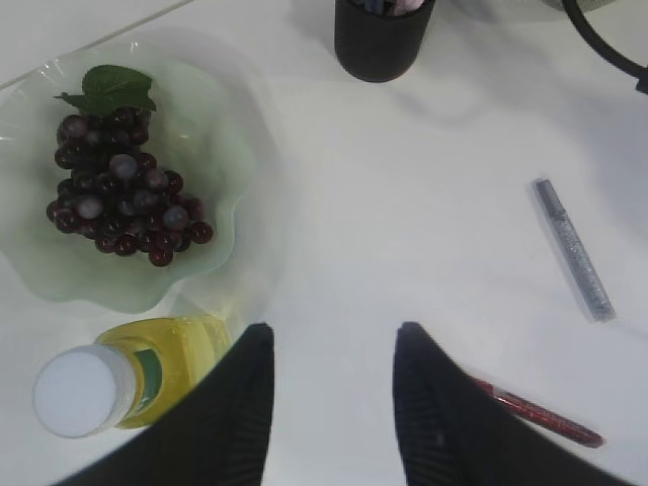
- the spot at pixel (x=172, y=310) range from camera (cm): 43.3
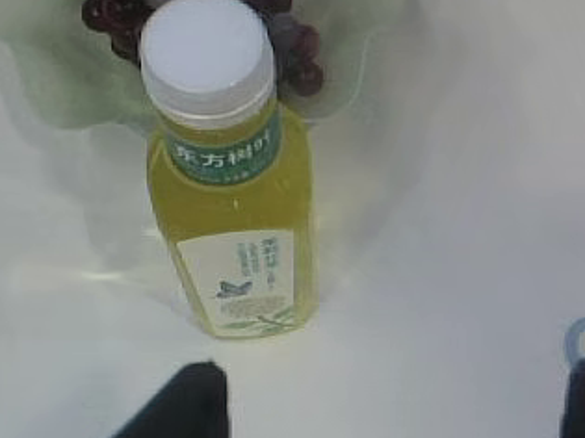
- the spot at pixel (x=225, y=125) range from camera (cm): 28.9
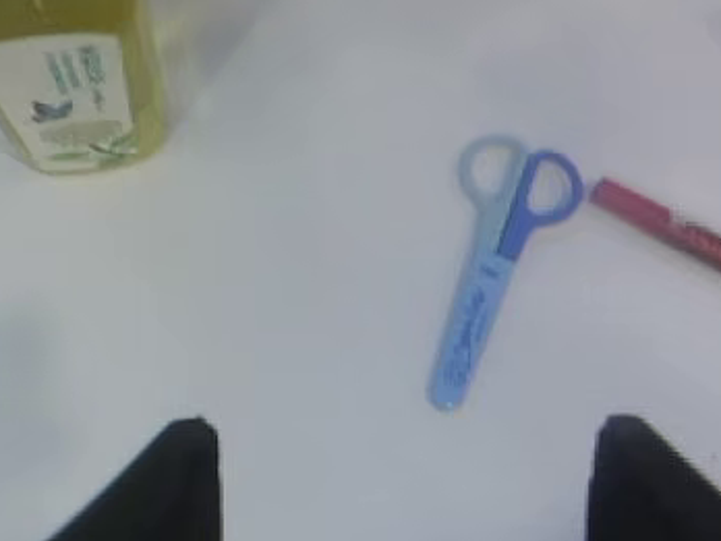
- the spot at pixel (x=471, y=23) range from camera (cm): 45.4
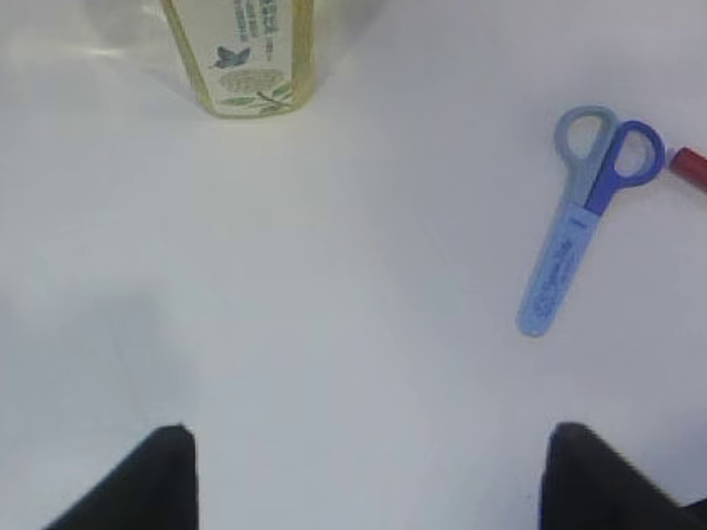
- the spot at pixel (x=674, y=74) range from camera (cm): 42.7
